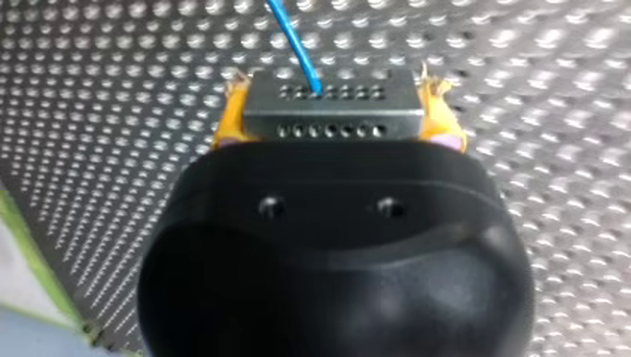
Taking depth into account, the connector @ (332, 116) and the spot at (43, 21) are 0.30 metres apart.
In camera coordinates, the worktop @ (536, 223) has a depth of 0.27 metres.
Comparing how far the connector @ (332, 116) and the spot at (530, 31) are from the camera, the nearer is the connector @ (332, 116).
